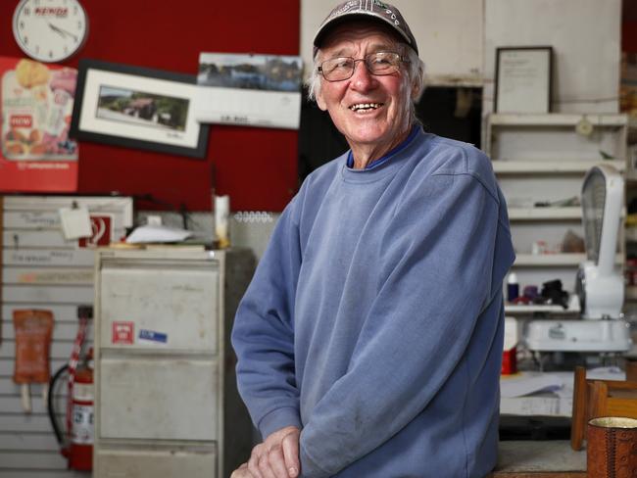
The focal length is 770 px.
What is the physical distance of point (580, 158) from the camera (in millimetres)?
4277

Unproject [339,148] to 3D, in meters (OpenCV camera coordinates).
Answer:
(0.13, -0.55, 4.73)

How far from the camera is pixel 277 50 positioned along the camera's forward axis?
14.2 ft

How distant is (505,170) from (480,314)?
2808 mm

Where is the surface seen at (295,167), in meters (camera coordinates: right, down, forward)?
(-0.13, -0.40, 4.36)

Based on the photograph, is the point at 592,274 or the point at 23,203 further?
the point at 23,203

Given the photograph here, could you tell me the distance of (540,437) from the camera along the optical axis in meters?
2.44

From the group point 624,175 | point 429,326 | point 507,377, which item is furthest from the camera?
point 624,175

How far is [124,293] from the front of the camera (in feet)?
11.7

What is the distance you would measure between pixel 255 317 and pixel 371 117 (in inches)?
20.2

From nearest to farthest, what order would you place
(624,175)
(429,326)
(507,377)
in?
(429,326), (507,377), (624,175)

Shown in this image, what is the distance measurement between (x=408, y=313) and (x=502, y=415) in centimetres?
139

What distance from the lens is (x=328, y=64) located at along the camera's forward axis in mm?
1617

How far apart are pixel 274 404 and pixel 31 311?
2.98 meters

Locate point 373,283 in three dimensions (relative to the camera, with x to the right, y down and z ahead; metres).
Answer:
(0.10, 0.08, 1.42)

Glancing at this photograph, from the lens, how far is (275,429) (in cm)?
154

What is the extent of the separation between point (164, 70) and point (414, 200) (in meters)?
3.23

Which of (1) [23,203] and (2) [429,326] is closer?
(2) [429,326]

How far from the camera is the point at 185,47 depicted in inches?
171

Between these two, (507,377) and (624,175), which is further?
(624,175)

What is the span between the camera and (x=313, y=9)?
4297 mm

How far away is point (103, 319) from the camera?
3582mm

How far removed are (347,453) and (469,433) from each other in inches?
9.0
